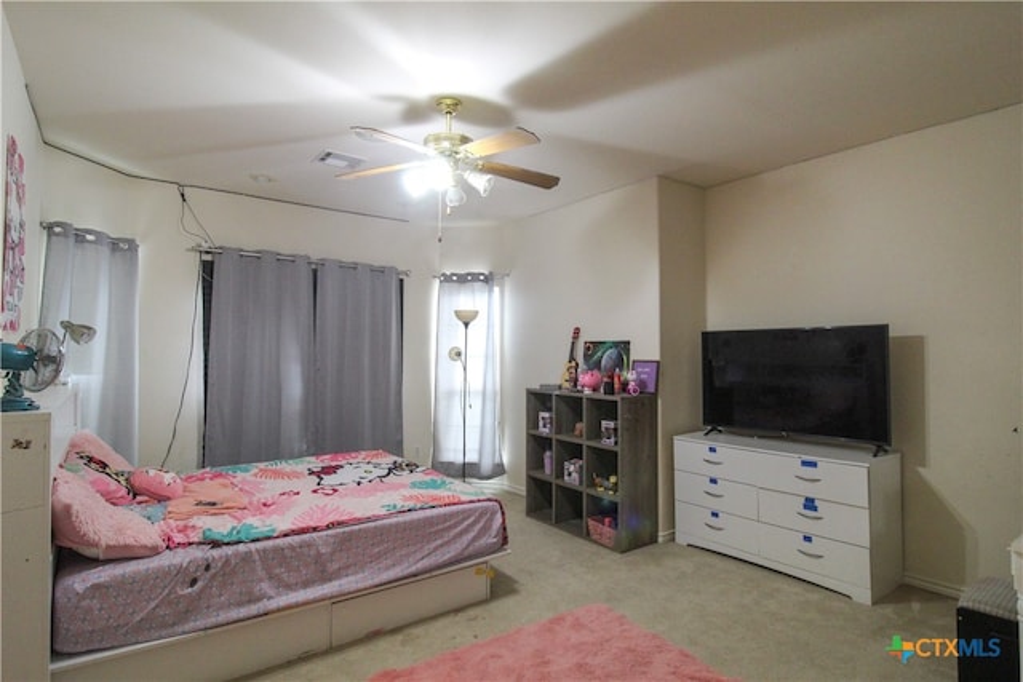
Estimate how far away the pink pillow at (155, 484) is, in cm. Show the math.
Edges: (128, 482), (183, 487)
Real size ≈ 29.5 cm
Apparent size = √((183 - 128)² + (487 - 482)²) = 55 px
Focal length ≈ 510 px
Distance = focal length × real size / apparent size = 510 × 29.5 / 55 = 273.5 cm
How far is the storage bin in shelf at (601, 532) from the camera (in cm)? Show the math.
Edges: (608, 516), (609, 548)
Real size ≈ 22.7 cm
Apparent size = √((609 - 608)² + (548 - 516)²) = 32 px
Distance = focal length × real size / apparent size = 510 × 22.7 / 32 = 361.8 cm
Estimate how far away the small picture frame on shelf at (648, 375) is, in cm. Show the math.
Edges: (646, 360), (646, 393)
Real size ≈ 24.6 cm
Apparent size = 393 - 360 = 33 px
Distance = focal length × real size / apparent size = 510 × 24.6 / 33 = 380.2 cm
